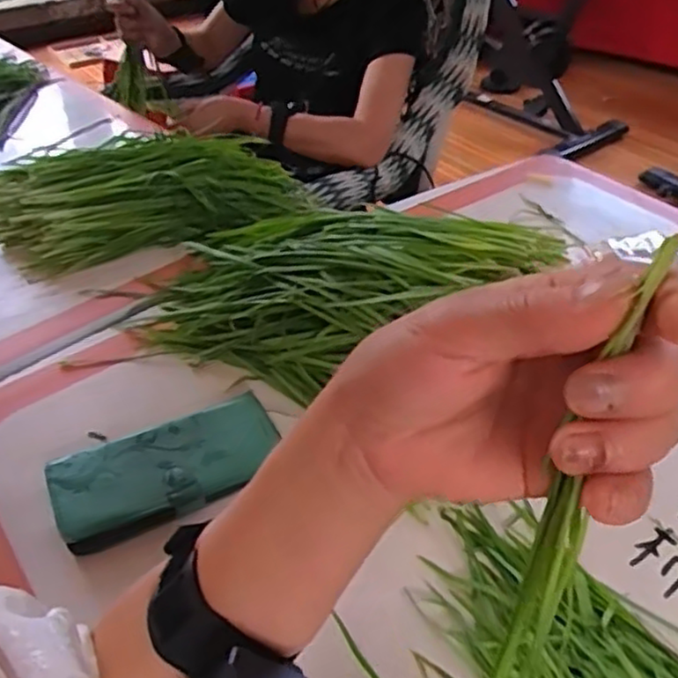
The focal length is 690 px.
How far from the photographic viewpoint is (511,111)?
266.5 centimetres

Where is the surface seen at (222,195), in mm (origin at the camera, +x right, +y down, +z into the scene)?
(-128, -157, 751)

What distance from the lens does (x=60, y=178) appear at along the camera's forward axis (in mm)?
715

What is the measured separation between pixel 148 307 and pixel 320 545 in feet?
1.397

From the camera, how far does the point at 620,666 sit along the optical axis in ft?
1.285

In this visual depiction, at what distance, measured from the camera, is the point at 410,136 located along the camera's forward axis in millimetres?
1139

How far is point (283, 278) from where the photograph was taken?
0.569 meters

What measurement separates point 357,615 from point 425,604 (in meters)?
0.043

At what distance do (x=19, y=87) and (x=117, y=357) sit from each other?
64.0cm

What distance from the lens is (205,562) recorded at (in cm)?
29.4

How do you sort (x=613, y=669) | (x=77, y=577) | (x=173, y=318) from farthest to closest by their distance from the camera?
1. (x=173, y=318)
2. (x=77, y=577)
3. (x=613, y=669)

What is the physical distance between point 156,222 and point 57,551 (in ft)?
1.202

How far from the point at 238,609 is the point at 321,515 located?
5.7cm

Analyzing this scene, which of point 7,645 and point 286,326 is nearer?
point 7,645

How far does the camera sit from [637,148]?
2516 millimetres

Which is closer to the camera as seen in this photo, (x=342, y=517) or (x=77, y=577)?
(x=342, y=517)

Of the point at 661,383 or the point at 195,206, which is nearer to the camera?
the point at 661,383

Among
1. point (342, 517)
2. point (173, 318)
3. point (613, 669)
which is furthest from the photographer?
point (173, 318)

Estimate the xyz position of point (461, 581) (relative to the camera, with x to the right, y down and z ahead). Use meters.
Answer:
(0.078, 0.154, 0.449)

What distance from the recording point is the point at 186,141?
78.1cm

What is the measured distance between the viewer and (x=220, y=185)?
0.759 meters

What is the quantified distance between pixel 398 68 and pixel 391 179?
170 millimetres

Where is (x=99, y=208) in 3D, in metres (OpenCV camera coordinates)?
(-0.245, -0.134, 0.697)
